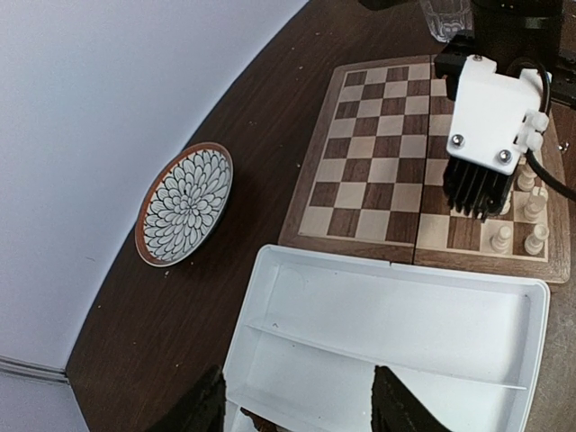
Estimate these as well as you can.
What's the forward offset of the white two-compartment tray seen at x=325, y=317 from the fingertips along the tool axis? 16.1 centimeters
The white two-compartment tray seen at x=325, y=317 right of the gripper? yes
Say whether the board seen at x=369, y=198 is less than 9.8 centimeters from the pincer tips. no
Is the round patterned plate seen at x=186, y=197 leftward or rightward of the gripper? left
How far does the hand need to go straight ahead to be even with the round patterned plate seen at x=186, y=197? 37.6 centimeters
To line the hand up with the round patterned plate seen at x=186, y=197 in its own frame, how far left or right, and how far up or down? 18.0 centimeters left / 6.4 centimeters down
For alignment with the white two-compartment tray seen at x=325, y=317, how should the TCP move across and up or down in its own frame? 2.6 centimeters right / 11.3 centimeters down
